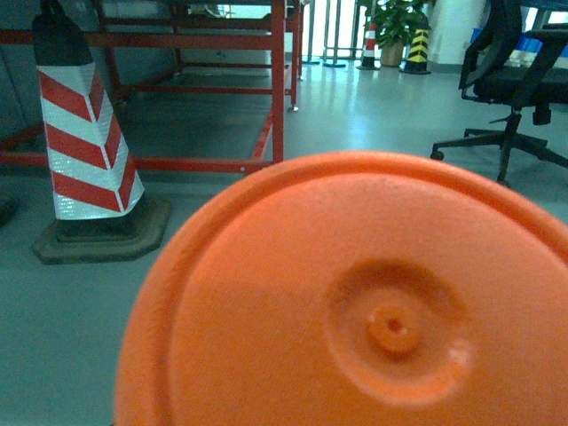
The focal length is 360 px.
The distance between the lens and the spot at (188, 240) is 8 centimetres.
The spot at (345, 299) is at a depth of 8 centimetres.
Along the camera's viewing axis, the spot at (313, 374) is 7 centimetres out.
